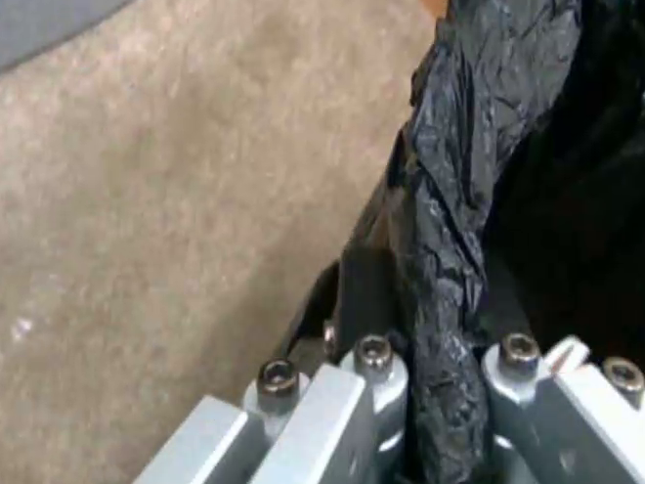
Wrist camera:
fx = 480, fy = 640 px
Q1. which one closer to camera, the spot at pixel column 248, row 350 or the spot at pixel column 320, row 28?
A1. The spot at pixel column 248, row 350

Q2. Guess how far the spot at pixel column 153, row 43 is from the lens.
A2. Approx. 0.438 metres

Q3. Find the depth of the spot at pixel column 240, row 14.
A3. Approx. 0.496 metres

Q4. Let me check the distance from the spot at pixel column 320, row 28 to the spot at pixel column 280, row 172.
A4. Approx. 0.163 metres

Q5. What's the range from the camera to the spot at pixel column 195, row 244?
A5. Approx. 0.394 metres

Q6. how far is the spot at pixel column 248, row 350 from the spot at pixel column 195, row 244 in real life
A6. Approx. 0.076 metres

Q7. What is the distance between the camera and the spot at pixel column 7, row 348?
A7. Approx. 0.317 metres

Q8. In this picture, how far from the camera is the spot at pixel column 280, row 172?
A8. Approx. 0.453 metres

